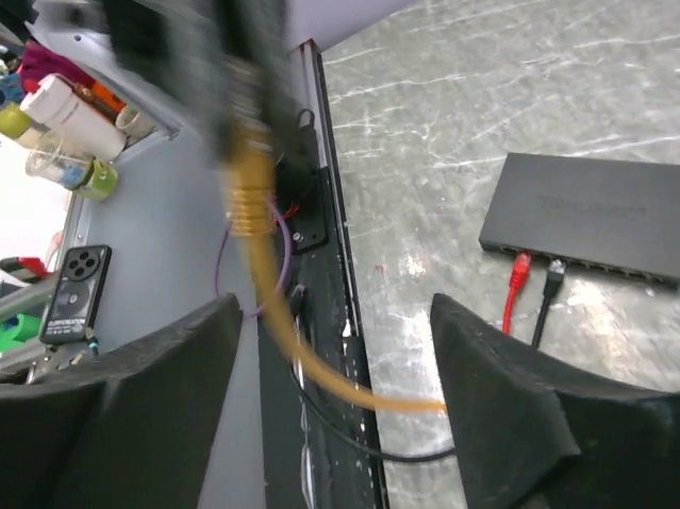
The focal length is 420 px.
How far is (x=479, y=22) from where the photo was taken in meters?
0.54

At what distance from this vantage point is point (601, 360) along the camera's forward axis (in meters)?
0.33

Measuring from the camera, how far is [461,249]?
42.4 centimetres

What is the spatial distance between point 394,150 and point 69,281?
575mm

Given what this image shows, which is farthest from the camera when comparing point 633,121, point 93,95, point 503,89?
point 93,95

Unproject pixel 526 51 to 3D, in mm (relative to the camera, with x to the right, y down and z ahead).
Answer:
(220, -241, 485)

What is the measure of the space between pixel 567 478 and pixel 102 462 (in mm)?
74

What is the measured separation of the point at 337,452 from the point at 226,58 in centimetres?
38.9

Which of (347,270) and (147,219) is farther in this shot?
(147,219)

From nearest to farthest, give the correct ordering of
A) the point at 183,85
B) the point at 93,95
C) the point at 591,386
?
the point at 591,386, the point at 183,85, the point at 93,95

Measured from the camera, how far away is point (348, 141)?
565 mm

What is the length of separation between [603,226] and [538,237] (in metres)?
0.05

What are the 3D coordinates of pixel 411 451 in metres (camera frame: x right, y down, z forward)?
(0.063, 0.175, 0.369)

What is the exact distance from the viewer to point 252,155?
0.09 m

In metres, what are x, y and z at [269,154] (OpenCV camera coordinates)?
(-0.015, -0.021, 0.090)

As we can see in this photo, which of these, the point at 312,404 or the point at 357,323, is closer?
the point at 312,404

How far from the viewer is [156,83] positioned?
11.3 cm

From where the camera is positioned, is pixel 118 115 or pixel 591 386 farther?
pixel 118 115

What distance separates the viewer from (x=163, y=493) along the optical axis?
0.09 m

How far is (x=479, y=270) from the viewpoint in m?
0.41

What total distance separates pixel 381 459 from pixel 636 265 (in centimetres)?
26.9

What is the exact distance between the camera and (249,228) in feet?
0.36

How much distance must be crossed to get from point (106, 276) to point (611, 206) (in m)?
0.72
